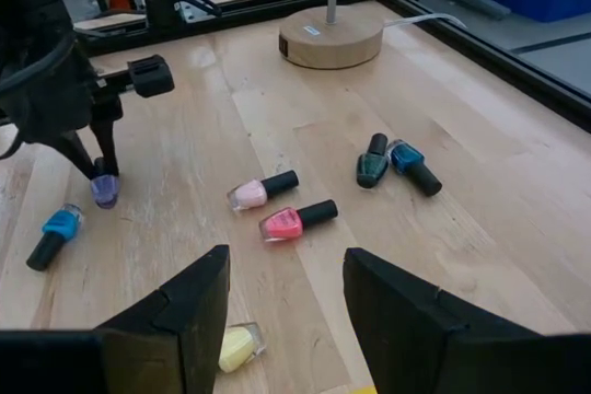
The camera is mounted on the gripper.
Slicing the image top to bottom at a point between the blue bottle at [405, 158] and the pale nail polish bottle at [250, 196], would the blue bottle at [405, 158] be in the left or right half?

Right.

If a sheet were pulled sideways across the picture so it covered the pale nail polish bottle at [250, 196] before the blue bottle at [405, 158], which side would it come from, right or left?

Left.

